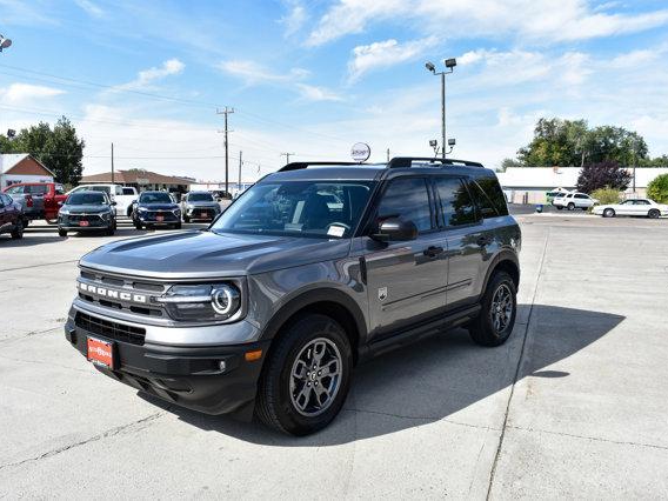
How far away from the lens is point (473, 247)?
5346 mm

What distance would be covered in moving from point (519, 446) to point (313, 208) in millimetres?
2215

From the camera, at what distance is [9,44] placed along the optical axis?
23908 mm

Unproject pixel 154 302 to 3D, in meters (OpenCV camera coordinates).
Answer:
(-1.08, 0.31, 3.34)

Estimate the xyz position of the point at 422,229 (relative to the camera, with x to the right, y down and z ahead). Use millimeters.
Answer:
(751, -174, 4778)

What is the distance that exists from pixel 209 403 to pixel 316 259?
113 cm

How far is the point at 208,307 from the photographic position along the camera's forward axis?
325 cm

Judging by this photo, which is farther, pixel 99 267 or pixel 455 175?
pixel 455 175

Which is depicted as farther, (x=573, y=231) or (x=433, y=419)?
(x=573, y=231)

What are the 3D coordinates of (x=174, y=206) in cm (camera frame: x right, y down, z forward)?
(-641, -177, 2237)

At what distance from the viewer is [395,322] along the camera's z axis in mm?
4387

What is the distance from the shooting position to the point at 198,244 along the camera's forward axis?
3965 mm

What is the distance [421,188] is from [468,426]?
79.4 inches

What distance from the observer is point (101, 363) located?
358 cm

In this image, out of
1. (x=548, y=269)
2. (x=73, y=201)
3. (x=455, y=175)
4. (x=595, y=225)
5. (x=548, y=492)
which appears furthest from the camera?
(x=595, y=225)

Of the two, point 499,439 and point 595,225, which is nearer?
point 499,439

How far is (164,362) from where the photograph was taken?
3.19 m

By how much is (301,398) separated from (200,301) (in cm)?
99

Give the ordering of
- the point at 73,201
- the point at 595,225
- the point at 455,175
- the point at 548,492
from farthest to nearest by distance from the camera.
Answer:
the point at 595,225, the point at 73,201, the point at 455,175, the point at 548,492

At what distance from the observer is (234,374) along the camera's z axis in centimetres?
321

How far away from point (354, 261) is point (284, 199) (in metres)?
1.04

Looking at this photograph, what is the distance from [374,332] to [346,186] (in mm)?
1166

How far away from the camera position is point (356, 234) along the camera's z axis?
13.4 ft
